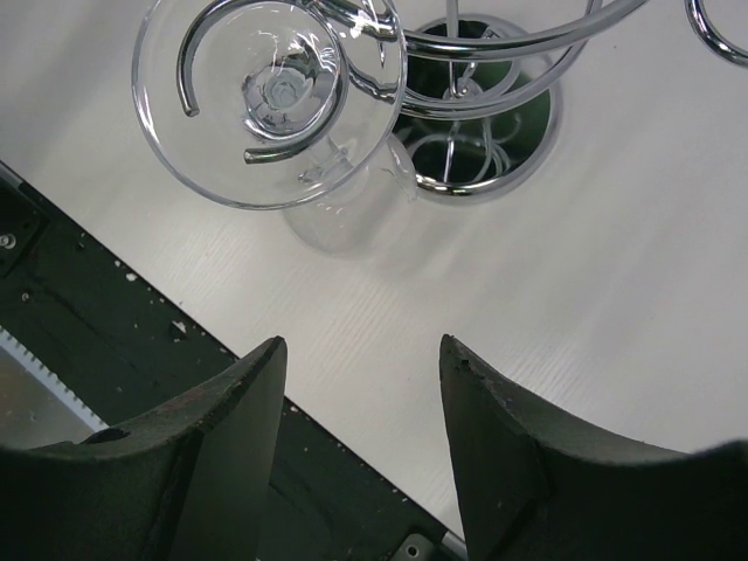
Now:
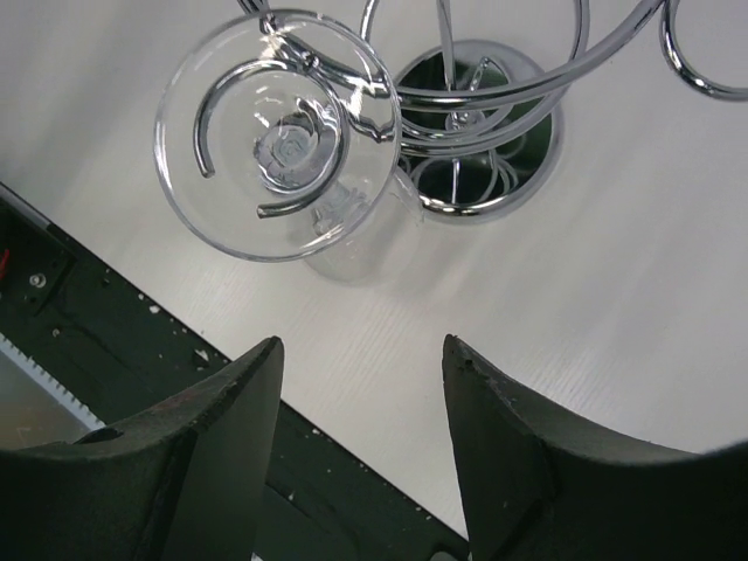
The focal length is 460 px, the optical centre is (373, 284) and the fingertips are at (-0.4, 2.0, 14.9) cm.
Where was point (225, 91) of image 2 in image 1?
[216, 19]
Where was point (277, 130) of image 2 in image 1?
[269, 70]
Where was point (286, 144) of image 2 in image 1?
[279, 85]
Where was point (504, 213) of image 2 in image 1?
[497, 195]
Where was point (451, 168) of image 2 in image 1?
[445, 149]
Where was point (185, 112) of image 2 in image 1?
[169, 46]
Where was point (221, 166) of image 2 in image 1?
[206, 105]
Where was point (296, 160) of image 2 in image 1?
[288, 104]
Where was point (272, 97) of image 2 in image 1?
[266, 30]
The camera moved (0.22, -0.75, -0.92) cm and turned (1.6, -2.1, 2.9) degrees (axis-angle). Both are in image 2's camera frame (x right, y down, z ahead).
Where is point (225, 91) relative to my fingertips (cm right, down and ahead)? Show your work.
Match in image 1: (216, 19)
Lens distortion: small
Without the rotation = (216, 19) rotated by (-1.6, 2.1, -2.9) degrees = (224, 46)
Parallax in y = 46 - 91 = -45 px
Pixels from centre = 46 - 284 = -238 px
Depth = (focal length * move down - pixels from centre * move ahead) / parallax = (460 * (-0.75) - (-238) * (-0.92)) / (-45) = (-345 - 218.96) / (-45) = -563.96 / (-45) = 12.5 cm
Right of the camera = (x - centre x) * depth / focal length = (225 - 373) * 12.5 / 460 = -4.0 cm
Down from the camera = (y - centre y) * depth / focal length = (91 - 284) * 12.5 / 460 = -5.2 cm
Offset = (right, down, depth) - fingertips = (-4.0, -5.2, 12.5) - (-0.4, 2.0, 14.9) = (-3.6, -7.2, -2.4) cm
Would the fingertips close on that exact spot? no
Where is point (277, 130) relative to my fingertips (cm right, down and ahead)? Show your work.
Match in image 1: (269, 70)
Lens distortion: small
Without the rotation = (269, 70) rotated by (-1.6, 2.1, -2.9) degrees = (278, 92)
Parallax in y = 92 - 130 = -38 px
Pixels from centre = 92 - 284 = -192 px
Depth = (focal length * move down - pixels from centre * move ahead) / parallax = (460 * (-0.75) - (-192) * (-0.92)) / (-38) = (-345 - 176.64) / (-38) = -521.64 / (-38) = 13.7 cm
Right of the camera = (x - centre x) * depth / focal length = (277 - 373) * 13.7 / 460 = -2.9 cm
Down from the camera = (y - centre y) * depth / focal length = (130 - 284) * 13.7 / 460 = -4.6 cm
Offset = (right, down, depth) - fingertips = (-2.9, -4.6, 13.7) - (-0.4, 2.0, 14.9) = (-2.5, -6.6, -1.2) cm
Would the fingertips close on that exact spot? no
